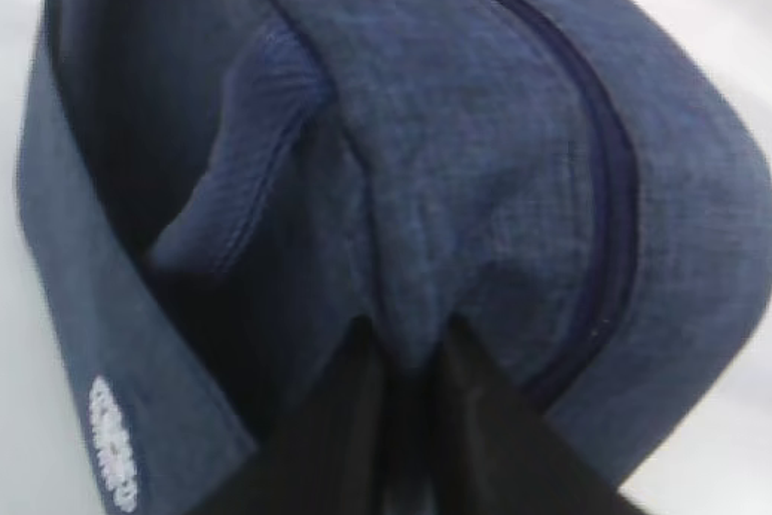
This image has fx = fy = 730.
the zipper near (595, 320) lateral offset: Right: 0.031m
